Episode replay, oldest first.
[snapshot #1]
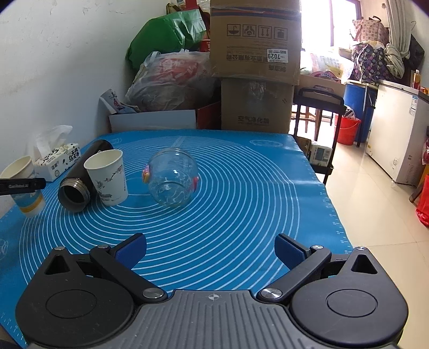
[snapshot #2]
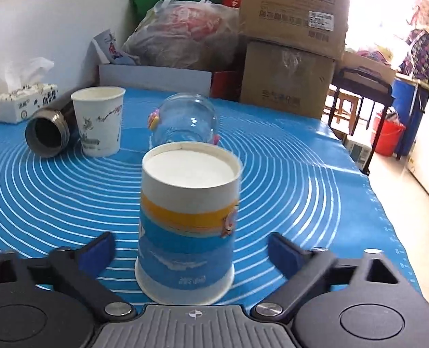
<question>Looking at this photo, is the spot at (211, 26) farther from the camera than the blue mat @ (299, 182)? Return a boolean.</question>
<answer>true</answer>
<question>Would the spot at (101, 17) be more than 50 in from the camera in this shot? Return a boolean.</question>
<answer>false</answer>
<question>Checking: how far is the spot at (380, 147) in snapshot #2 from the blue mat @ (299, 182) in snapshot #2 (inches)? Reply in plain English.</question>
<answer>They're about 84.1 in apart.</answer>
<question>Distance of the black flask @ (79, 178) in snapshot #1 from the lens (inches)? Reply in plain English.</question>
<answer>11.0 in or so.</answer>
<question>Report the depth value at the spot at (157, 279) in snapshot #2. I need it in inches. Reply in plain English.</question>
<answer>Roughly 5.5 in.</answer>
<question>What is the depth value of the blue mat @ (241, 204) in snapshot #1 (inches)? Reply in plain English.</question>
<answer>12.4 in or so.</answer>
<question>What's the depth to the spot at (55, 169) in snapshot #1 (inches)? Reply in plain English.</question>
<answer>The spot at (55, 169) in snapshot #1 sits about 15.3 in away.</answer>
